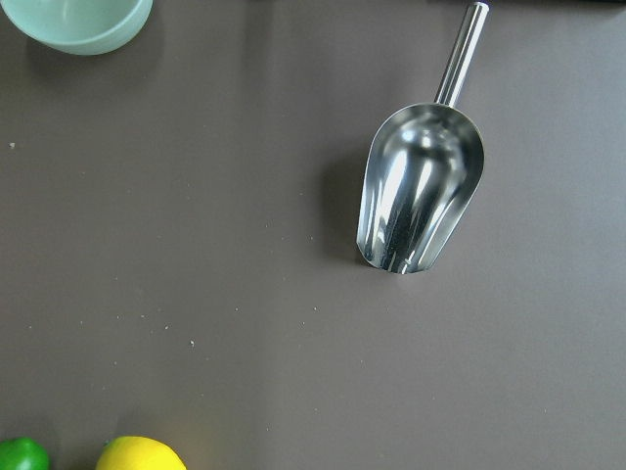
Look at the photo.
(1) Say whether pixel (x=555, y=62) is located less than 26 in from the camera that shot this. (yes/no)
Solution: yes
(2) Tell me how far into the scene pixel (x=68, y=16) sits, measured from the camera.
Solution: 42.9 cm
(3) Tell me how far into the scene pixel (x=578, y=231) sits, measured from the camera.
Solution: 40.8 cm
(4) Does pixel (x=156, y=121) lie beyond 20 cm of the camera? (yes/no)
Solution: yes
